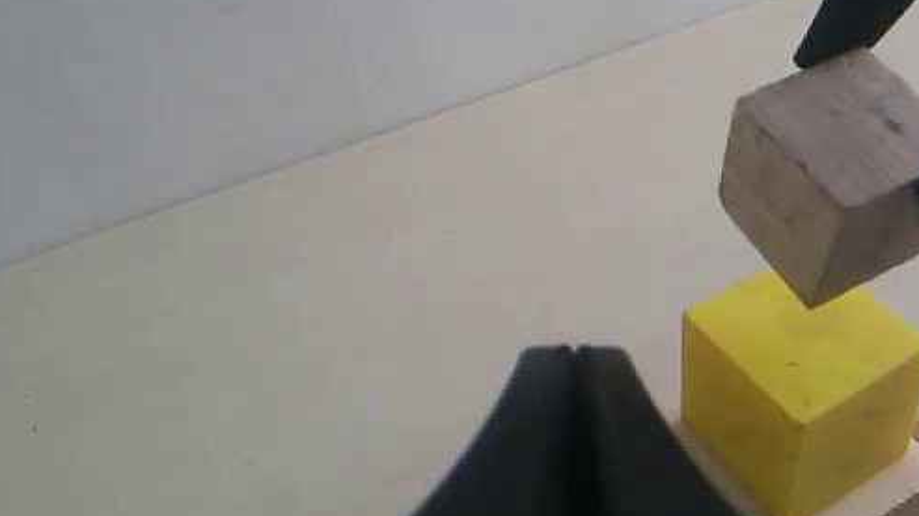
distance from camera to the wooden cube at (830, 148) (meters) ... 0.256
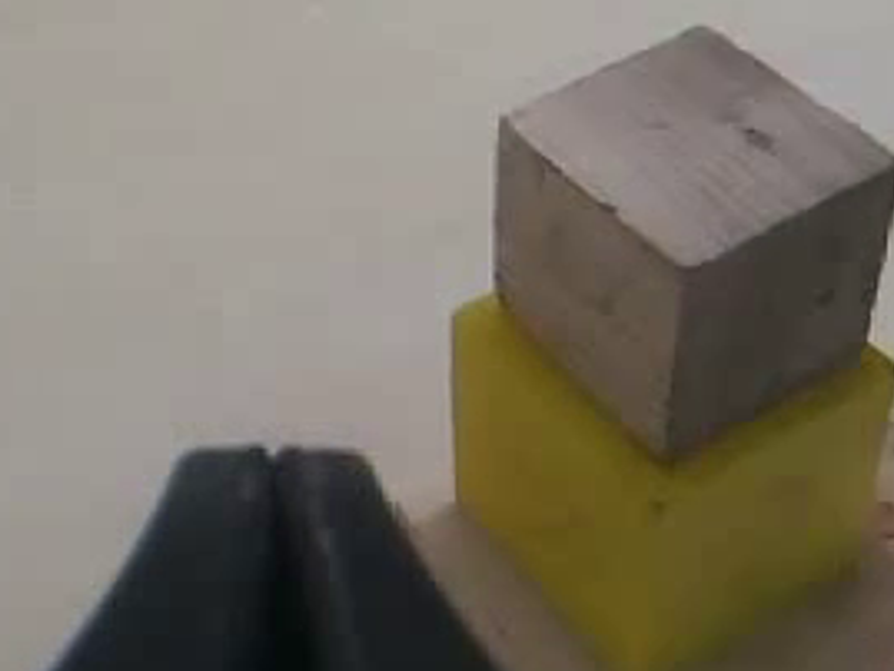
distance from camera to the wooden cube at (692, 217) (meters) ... 0.274
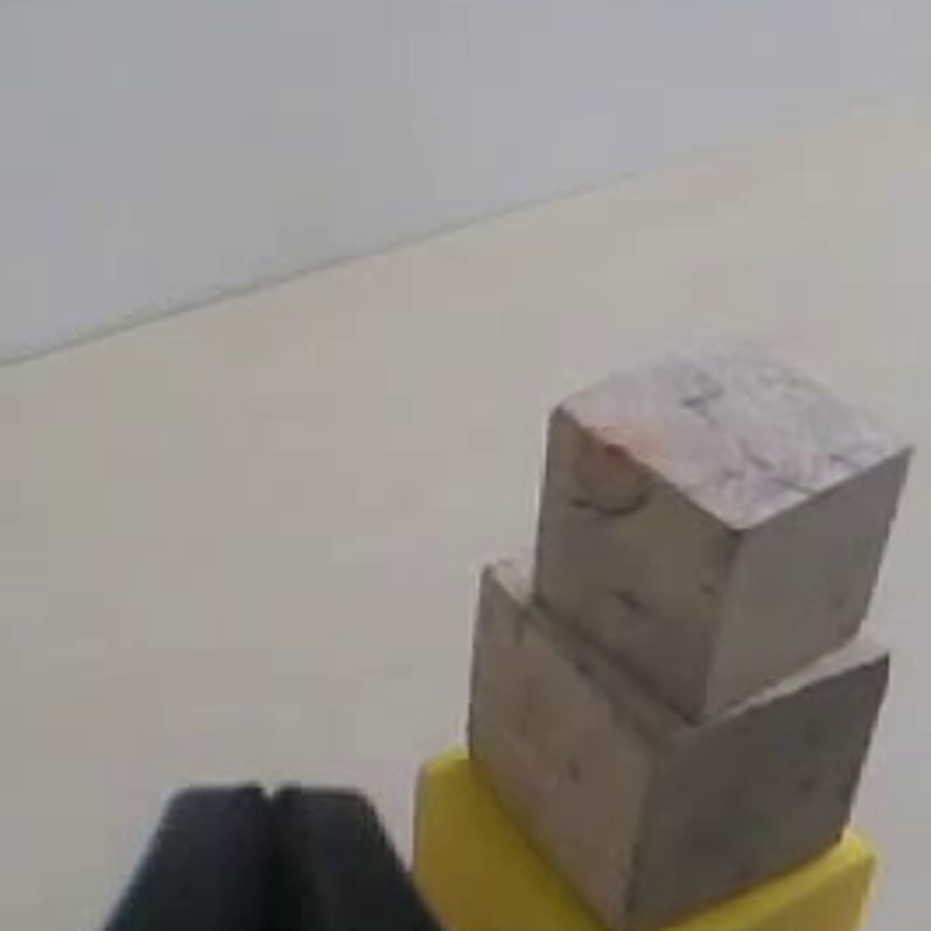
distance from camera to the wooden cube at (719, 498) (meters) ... 0.256
